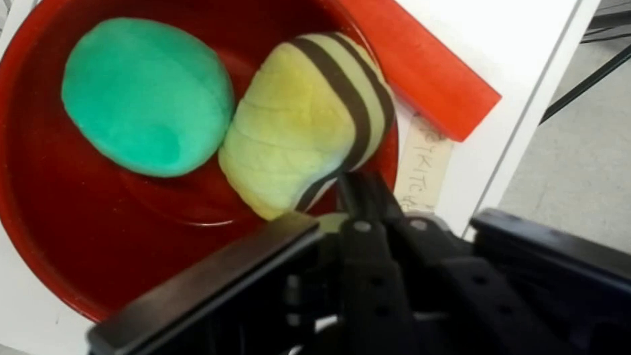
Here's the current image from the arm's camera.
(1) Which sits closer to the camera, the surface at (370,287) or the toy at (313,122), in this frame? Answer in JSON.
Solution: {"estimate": "surface at (370,287)"}
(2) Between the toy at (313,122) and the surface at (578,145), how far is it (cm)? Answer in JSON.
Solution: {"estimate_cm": 118.6}
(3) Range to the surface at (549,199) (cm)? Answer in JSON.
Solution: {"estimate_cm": 119.8}
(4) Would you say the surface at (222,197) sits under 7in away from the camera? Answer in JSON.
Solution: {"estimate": false}
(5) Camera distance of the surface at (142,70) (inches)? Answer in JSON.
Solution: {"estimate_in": 6.8}
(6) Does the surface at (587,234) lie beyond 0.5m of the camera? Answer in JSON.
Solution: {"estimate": true}
